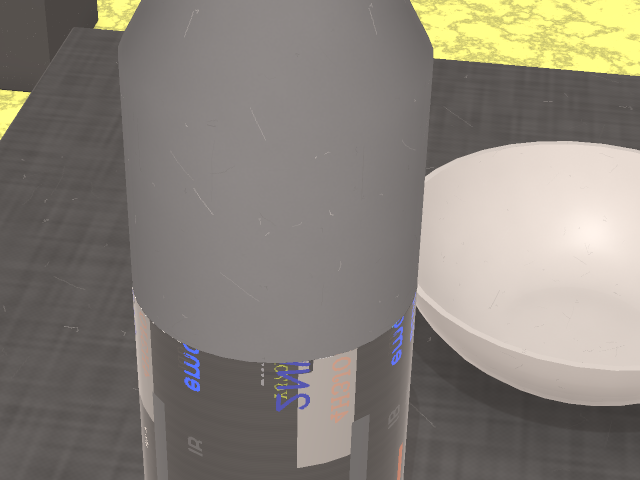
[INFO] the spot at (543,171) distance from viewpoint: 72.1 centimeters
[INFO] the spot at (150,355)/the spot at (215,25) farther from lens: the spot at (150,355)
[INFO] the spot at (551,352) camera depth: 66.4 centimeters
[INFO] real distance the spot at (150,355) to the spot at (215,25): 11.5 centimeters
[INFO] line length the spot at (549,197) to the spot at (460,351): 13.7 centimeters
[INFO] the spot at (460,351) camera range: 61.6 centimeters
